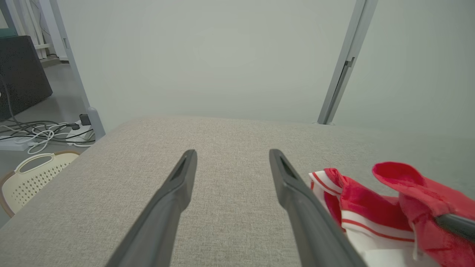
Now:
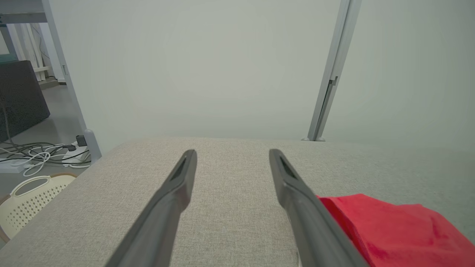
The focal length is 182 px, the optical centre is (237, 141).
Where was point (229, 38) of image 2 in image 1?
[240, 10]
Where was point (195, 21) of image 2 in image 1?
out of view
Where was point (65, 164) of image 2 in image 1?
[69, 143]
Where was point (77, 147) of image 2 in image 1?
[81, 126]
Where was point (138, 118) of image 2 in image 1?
[143, 96]
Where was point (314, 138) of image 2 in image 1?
[325, 121]
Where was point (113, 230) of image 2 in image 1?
[121, 208]
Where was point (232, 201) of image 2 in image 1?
[246, 182]
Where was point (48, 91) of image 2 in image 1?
[50, 69]
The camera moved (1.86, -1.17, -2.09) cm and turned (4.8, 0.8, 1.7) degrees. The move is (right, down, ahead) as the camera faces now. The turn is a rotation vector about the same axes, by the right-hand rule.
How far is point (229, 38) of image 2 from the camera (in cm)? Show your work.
Same point in image 1: (240, 10)
Lens distortion: small
Without the rotation = (240, 10) rotated by (-4.8, -0.8, -1.7) degrees = (234, 32)
Disparity in y = 32 - 38 = -6 px, too small to triangulate
Depth ≈ 62.7 cm
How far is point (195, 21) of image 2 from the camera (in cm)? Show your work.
Same point in image 1: out of view, so can't triangulate
Depth ≈ 60.3 cm
